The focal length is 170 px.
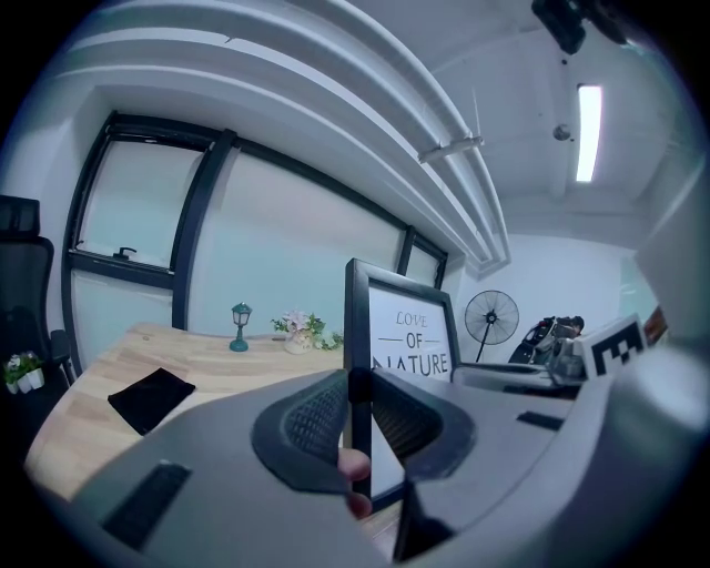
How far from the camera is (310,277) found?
1.165m

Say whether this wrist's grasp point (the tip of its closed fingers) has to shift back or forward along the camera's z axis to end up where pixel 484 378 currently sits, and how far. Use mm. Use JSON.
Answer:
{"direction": "forward", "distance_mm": 27}

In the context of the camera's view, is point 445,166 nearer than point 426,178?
Yes

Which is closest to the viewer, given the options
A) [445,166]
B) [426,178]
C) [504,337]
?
[445,166]

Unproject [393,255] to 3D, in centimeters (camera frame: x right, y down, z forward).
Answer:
(35.2, -29.2, 162.2)

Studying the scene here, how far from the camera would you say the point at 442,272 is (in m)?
2.105

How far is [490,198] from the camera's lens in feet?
3.330

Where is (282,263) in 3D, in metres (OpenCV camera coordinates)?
(-0.499, -0.142, 1.038)

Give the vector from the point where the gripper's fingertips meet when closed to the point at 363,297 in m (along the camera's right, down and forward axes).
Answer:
(-0.004, -0.043, 0.016)

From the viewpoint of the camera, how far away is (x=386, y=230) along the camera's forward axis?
5.008 ft

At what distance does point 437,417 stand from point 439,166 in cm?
132.2

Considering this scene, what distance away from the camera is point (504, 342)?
1.925m

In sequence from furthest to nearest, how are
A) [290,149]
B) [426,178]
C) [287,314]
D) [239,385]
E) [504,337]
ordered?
[504,337], [426,178], [290,149], [287,314], [239,385]

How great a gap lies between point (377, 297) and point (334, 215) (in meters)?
1.209

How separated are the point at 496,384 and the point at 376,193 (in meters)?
1.316

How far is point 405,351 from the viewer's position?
0.133 metres

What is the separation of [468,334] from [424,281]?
136.7 centimetres

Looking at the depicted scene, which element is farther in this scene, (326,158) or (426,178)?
(426,178)

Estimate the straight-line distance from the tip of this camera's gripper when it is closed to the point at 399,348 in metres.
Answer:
0.034

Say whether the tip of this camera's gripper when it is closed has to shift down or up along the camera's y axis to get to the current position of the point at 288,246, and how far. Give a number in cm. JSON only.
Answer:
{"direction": "up", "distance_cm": 30.7}

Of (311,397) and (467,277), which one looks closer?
(311,397)

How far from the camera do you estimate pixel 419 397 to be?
2.61 inches

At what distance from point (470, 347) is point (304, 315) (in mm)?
2796

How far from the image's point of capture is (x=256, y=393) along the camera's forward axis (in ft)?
0.220

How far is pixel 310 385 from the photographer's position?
82mm

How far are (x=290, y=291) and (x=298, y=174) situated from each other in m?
0.810

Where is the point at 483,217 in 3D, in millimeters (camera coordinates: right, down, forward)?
(1243, -666, 1359)
